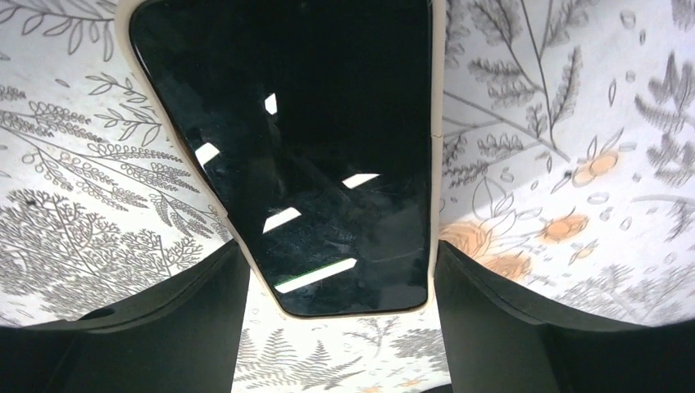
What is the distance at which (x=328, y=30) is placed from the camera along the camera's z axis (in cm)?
8.6

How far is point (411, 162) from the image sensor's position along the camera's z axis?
0.11 metres

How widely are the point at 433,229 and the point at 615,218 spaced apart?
95mm

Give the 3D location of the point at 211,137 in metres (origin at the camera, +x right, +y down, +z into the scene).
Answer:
(-0.041, -0.018, 0.104)

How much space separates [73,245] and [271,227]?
0.282 ft

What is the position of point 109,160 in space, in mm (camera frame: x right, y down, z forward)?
(-79, -13, 115)

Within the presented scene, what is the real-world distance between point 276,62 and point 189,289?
62 mm

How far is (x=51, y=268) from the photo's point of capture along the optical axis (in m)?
0.15

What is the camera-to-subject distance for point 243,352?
0.745 ft

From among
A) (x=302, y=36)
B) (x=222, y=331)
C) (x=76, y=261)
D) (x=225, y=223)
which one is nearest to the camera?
(x=302, y=36)

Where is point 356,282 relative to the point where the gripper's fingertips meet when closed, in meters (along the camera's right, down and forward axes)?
(0.005, 0.017, 0.002)

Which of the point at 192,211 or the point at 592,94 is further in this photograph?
the point at 192,211

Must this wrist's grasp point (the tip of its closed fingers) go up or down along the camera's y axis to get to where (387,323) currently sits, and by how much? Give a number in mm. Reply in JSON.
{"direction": "down", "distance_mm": 57}

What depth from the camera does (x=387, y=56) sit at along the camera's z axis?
92 mm

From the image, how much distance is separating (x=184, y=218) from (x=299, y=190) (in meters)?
0.05

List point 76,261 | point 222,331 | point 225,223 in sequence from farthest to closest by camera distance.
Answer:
point 76,261
point 225,223
point 222,331

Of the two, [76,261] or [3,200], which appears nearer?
[3,200]

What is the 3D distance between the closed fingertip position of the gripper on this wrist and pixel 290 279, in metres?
0.03

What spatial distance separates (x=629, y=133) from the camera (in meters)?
0.13

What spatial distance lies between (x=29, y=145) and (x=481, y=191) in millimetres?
156

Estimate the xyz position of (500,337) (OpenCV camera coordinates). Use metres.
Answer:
(0.034, 0.031, 0.079)

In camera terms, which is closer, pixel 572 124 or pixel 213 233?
pixel 572 124

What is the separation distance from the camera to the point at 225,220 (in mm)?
128

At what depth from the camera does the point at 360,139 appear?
106 millimetres

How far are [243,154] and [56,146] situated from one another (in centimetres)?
6.0

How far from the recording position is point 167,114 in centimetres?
10.0

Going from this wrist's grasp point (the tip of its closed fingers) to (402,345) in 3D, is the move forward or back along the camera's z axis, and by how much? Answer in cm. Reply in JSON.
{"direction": "forward", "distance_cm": 9.2}
